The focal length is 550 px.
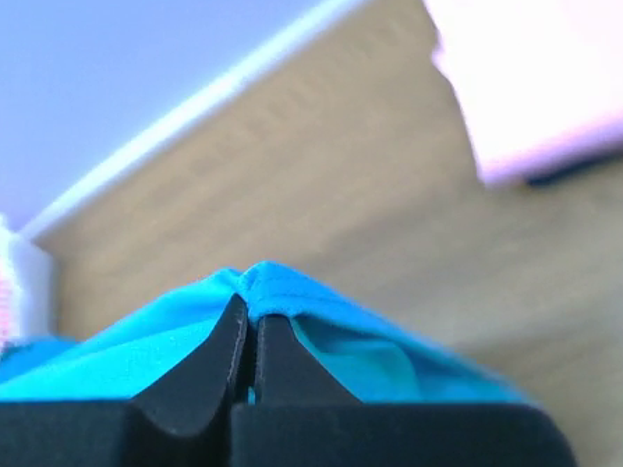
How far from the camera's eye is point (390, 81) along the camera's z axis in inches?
20.44

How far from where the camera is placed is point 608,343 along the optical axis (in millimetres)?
367

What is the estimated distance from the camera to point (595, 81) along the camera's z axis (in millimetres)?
355

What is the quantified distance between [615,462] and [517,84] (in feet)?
0.820

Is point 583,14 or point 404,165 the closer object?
point 583,14

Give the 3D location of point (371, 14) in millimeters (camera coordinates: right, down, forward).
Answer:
(60, -220, 553)

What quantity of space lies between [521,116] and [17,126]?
57.2 cm

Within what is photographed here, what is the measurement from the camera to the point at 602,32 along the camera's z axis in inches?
14.10

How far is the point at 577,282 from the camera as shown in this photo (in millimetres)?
387

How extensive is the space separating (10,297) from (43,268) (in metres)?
0.084

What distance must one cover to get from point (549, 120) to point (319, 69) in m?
0.275

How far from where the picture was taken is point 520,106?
1.229ft

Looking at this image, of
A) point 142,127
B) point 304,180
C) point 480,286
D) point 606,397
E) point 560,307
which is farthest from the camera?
point 142,127

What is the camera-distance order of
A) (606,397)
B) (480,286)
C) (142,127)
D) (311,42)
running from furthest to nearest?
(142,127) > (311,42) > (480,286) > (606,397)

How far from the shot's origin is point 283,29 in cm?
60.5

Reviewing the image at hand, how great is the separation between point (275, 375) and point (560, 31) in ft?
1.201

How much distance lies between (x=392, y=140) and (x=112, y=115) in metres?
0.368

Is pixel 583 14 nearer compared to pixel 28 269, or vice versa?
pixel 583 14

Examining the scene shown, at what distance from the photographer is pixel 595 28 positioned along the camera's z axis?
14.22 inches

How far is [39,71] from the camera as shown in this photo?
58.0 centimetres

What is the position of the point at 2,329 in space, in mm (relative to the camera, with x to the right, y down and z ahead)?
(-382, 119, 650)

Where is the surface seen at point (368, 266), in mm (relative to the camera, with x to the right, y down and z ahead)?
(49, 29, 484)

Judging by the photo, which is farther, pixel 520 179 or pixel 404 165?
pixel 404 165
